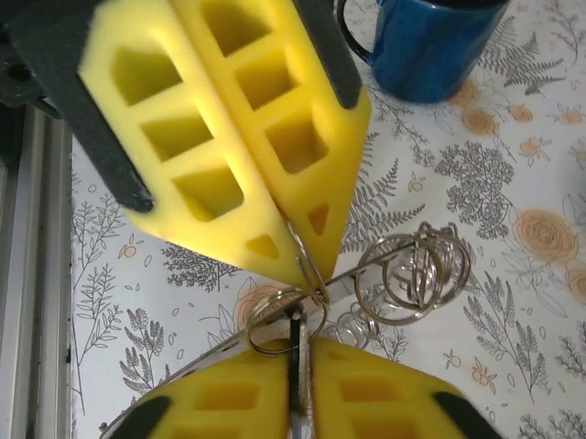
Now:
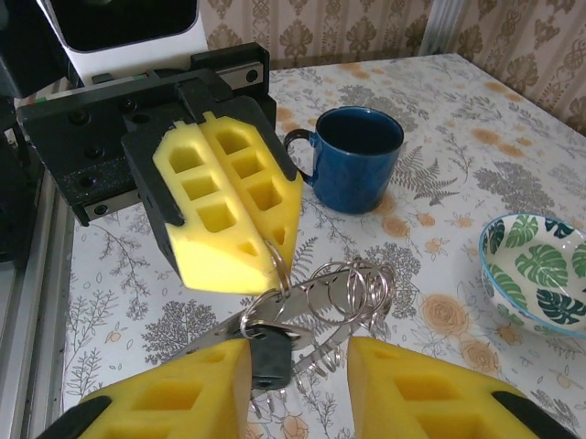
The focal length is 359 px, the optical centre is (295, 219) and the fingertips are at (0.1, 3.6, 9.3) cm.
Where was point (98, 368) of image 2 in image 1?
[112, 288]
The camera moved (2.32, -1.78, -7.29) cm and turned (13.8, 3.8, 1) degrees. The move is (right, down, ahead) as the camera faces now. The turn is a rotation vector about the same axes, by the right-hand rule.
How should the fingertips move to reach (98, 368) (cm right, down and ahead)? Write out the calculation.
Same point in image 1: (112, 288)
Lens distortion: small
Without the rotation = (112, 288) rotated by (-13.8, -3.8, -1) degrees = (66, 393)
Shift in x = 66 − 98 = -32 px
Pixels from centre = 66 − 295 = -229 px
Depth = (focal length × move right − pixels from centre × move ahead) / shift = (359 × 2.32 − (-229) × (-7.29)) / (-32) = (832.88 − 1669.41) / (-32) = -836.53 / (-32) = 26.1 cm
Right of the camera ≈ -14.5 cm
Down from the camera ≈ 11.0 cm
Offset = (right, down, depth) − fingertips = (-14.5, 11.0, 26.1) − (0.1, 3.6, 9.3) = (-14.6, 7.4, 16.8) cm
Would closing now pinch that exact spot? no
